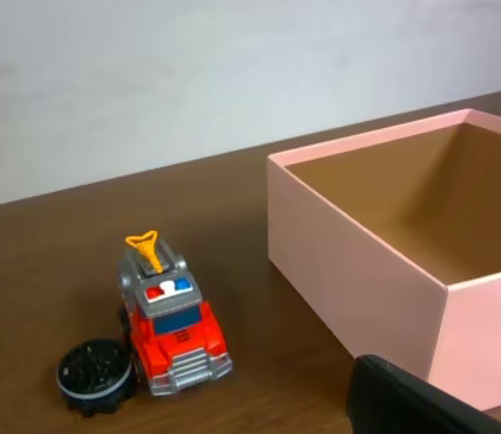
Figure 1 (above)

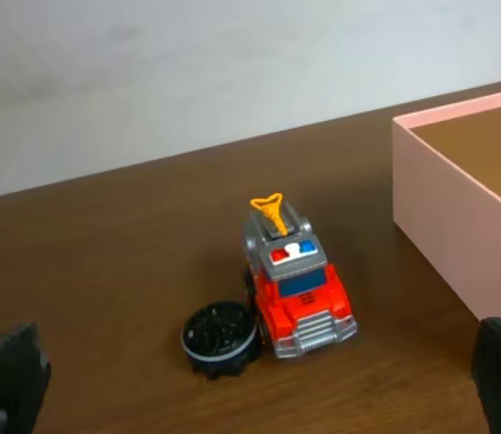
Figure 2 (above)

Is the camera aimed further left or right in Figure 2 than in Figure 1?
left

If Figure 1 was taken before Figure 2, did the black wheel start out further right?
no

